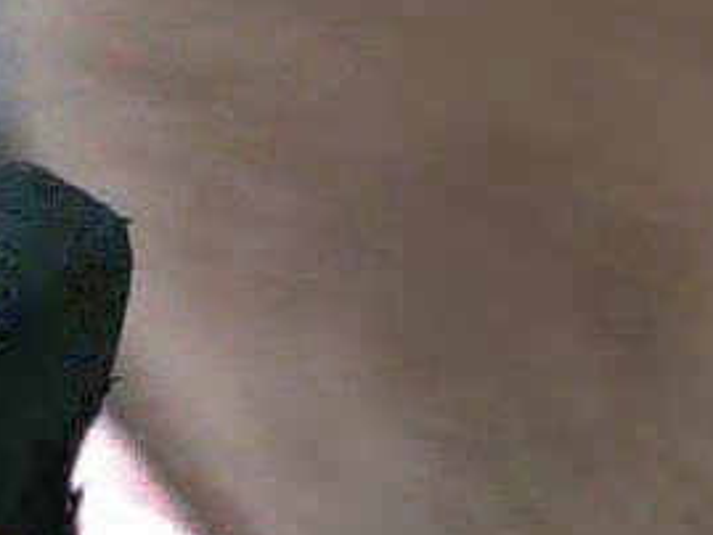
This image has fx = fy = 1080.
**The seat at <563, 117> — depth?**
approximately 12.5 inches

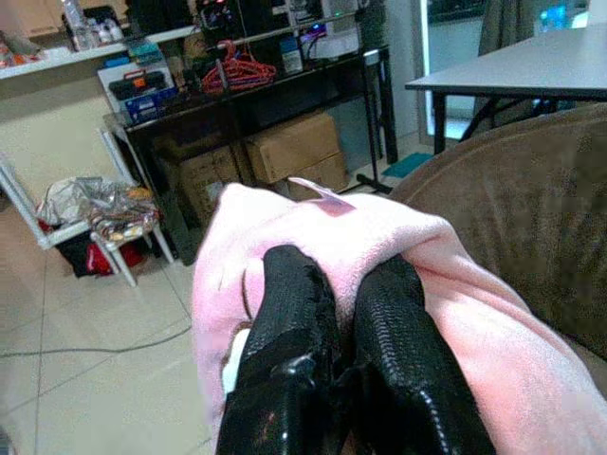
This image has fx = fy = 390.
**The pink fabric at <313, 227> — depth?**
approximately 3.9 inches

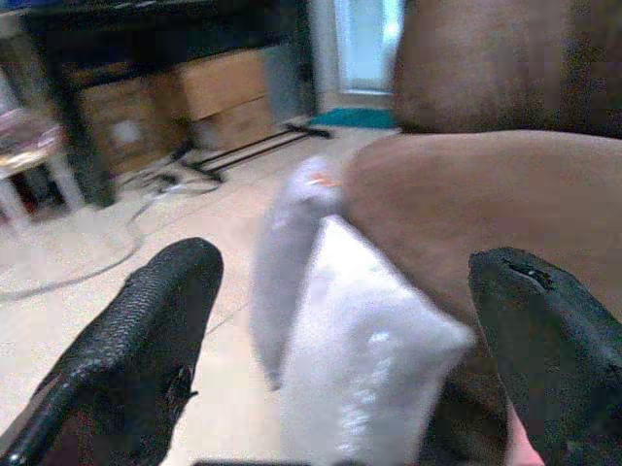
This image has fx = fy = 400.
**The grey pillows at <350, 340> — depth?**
approximately 15.8 inches

